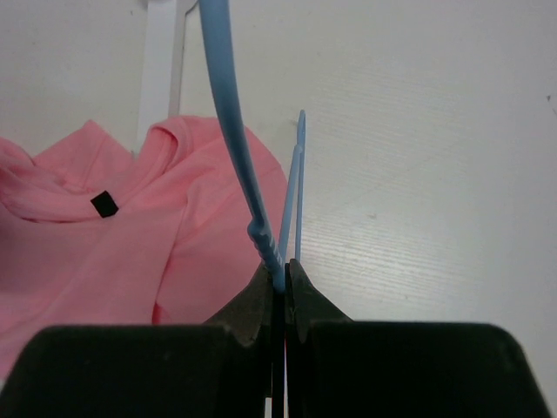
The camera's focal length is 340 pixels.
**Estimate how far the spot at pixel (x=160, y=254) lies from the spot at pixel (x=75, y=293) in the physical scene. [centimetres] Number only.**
6.3

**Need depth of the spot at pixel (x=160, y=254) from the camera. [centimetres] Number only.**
24.5

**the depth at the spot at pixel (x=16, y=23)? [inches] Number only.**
13.2

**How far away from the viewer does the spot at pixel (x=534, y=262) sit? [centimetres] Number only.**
29.2

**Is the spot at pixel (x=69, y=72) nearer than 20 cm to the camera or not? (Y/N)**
N

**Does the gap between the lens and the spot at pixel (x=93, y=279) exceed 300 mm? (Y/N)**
N

